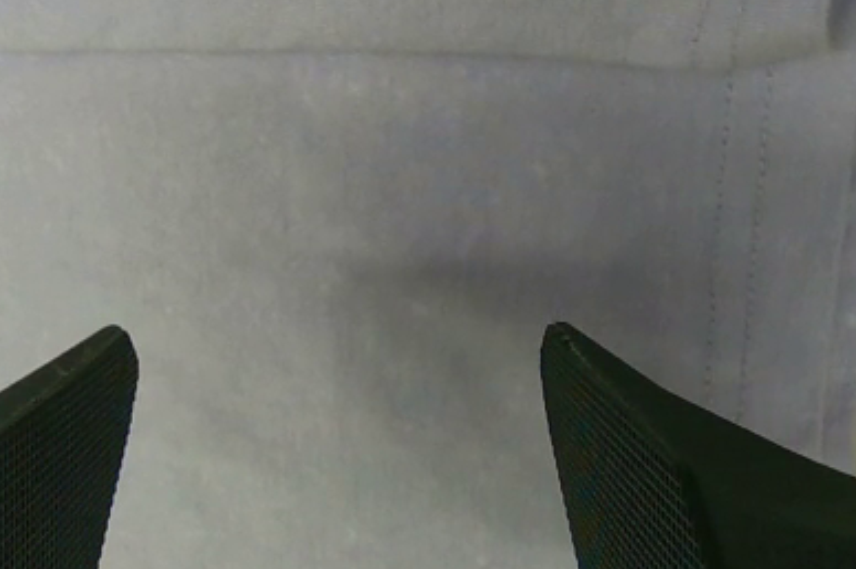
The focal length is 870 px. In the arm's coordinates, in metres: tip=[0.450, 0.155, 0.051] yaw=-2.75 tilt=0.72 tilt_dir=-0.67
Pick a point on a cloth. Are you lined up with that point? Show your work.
Cloth: at (334, 241)
Going straight down, the gripper lands at: (401, 286)
Error right in the picture: about -0.015 m
Error up in the picture: about 0.008 m
Picture right, in the arm's axes = (cos(yaw), sin(yaw)) = (cos(-2.75), sin(-2.75)) = (-0.924, -0.382)
Picture up, in the arm's axes = (-sin(yaw), cos(yaw)) = (0.382, -0.924)
Move = error right * picture right + error up * picture up = -0.015 * (-0.924, -0.382) + 0.008 * (0.382, -0.924) = (0.017, -0.002) m
Target = tip + move = (0.450, 0.155) + (0.017, -0.002) = (0.467, 0.153) m
Length of the move = sqrt(0.017^2 + (-0.002)^2) = 0.017 m
Lined up (within 0.02 m)? 0.017 < 0.02, so yes
